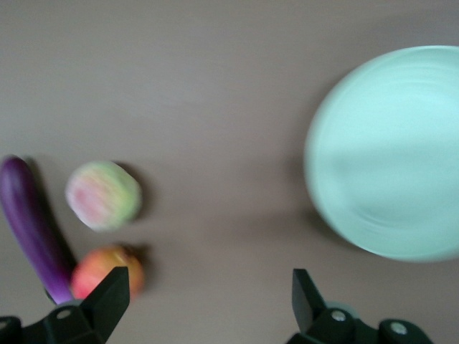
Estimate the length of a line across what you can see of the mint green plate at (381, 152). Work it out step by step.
Actual span ≈ 22.3 cm
Edges: (381, 56), (381, 255)
Span in the image = 255 - 56 = 199 px
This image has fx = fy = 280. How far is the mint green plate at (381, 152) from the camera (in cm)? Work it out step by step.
Depth = focal length · actual span / span in the image = 280 · 22.3 / 199 = 31.4 cm
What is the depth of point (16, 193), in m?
0.34
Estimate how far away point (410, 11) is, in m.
0.29
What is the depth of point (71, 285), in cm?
36.6
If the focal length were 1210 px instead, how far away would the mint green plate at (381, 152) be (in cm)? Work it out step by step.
Depth = focal length · actual span / span in the image = 1210 · 22.3 / 199 = 135.6 cm
